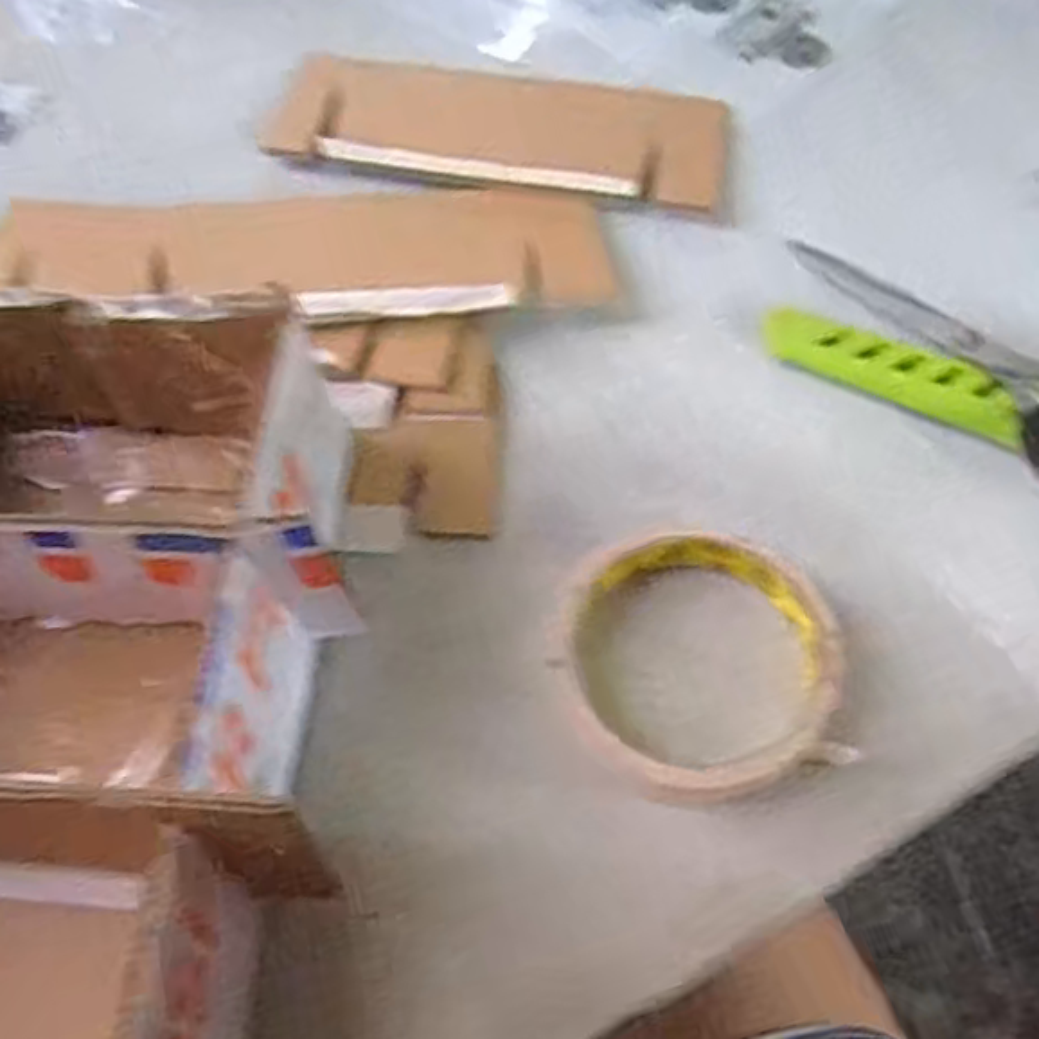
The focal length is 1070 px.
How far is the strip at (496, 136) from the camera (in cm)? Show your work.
Edges: (277, 101), (729, 159)
Actual span ~ 20.0 cm
Span in pixels = sqrt((729 - 277)**2 + (159 - 101)**2) = 456 px
Depth = focal length * actual span / span in pixels = 1070 * 20.0 / 456 = 46.9 cm
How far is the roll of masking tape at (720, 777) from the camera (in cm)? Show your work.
Edges: (549, 662), (846, 662)
Actual span ~ 9.7 cm
Span in pixels = 846 - 549 = 297 px
Depth = focal length * actual span / span in pixels = 1070 * 9.7 / 297 = 34.9 cm
